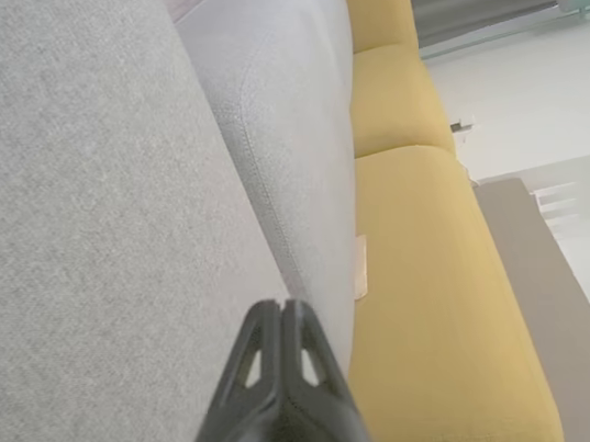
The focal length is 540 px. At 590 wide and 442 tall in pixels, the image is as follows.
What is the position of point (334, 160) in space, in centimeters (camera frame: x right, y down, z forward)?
(7.5, -11.6, 105.6)

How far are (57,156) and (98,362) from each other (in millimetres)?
83

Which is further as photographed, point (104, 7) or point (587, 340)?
point (587, 340)

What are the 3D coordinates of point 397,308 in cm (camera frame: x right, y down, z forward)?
(20.9, 18.1, 110.3)

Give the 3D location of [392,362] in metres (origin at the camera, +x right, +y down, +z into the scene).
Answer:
(0.180, 0.262, 0.981)

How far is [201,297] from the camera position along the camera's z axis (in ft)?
0.986

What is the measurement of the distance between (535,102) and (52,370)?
265.6 centimetres

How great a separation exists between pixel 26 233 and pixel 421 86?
2120 mm

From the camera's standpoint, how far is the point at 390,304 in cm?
112.0

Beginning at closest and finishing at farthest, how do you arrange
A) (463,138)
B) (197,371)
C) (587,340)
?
(197,371) → (587,340) → (463,138)

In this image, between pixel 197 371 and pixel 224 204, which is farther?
pixel 224 204

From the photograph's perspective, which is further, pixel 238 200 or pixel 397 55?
pixel 397 55

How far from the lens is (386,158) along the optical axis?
1734mm

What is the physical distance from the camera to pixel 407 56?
2.593 metres

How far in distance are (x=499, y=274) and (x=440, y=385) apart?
1.239 feet

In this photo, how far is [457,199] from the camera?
1457 millimetres

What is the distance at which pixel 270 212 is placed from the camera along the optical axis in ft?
2.276

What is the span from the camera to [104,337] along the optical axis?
0.211 meters

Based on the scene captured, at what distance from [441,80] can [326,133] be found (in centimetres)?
229.5

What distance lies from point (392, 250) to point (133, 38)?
1048mm

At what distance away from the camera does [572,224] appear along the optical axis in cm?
208.7

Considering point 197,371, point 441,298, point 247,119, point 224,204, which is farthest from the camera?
point 441,298

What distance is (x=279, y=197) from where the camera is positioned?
70.7 centimetres
